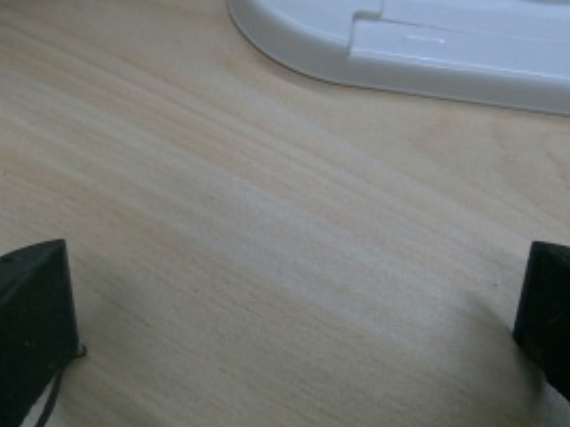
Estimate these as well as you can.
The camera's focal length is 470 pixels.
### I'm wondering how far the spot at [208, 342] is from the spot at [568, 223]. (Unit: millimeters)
89mm

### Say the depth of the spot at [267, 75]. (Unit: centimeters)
13.3cm

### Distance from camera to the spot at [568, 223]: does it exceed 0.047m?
Yes

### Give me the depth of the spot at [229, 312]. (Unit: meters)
0.099m

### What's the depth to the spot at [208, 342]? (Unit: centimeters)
9.6cm

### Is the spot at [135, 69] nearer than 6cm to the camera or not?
No

